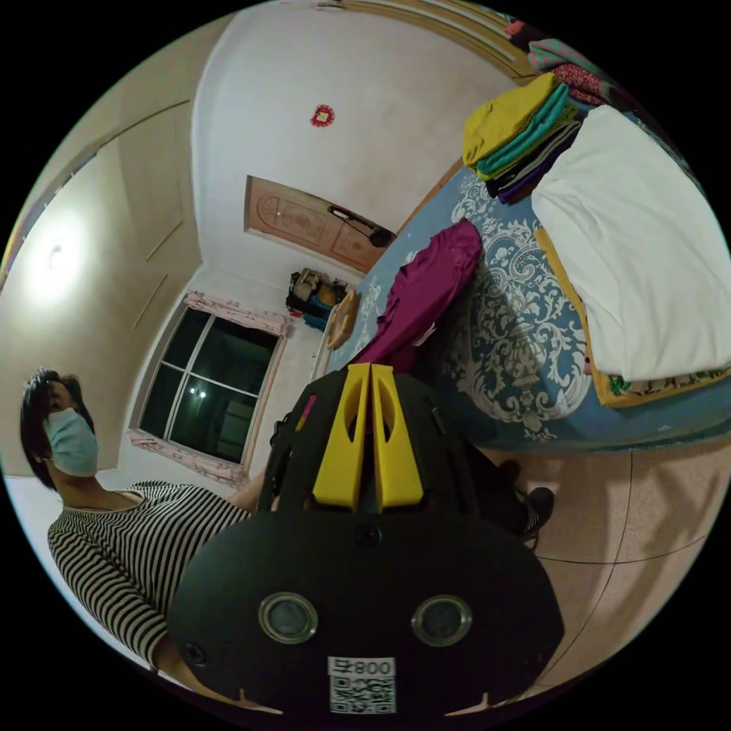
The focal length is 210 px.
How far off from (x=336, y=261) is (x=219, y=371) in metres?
3.31

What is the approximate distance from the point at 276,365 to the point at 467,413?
429.1cm

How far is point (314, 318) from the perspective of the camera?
435.5 cm

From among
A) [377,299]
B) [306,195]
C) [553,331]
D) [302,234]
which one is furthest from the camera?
[302,234]

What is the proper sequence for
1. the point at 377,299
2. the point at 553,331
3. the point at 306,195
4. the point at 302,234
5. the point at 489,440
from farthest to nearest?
the point at 302,234 → the point at 306,195 → the point at 377,299 → the point at 489,440 → the point at 553,331

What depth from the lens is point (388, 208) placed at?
8.602 feet

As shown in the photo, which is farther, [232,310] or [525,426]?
[232,310]

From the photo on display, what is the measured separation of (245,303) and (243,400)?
212.0cm

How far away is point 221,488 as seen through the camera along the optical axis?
3.07 metres

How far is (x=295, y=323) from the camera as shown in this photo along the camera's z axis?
4.53 meters

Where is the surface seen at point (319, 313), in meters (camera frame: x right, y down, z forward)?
(-0.997, -1.228, 4.233)

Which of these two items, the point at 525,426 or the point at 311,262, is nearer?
the point at 525,426

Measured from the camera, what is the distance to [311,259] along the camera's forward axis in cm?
376.9

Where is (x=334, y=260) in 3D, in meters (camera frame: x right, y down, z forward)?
(-0.654, -2.216, 3.843)

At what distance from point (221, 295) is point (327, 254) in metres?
2.56

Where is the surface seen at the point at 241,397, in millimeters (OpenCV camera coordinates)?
(-2615, 506, 3984)

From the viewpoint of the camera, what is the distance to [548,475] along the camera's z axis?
597 mm

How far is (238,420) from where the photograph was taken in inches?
150.88

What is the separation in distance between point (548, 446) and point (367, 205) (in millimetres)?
3537

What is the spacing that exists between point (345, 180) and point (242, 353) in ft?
12.58

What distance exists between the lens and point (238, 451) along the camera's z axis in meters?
3.64

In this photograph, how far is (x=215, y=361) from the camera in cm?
391.8
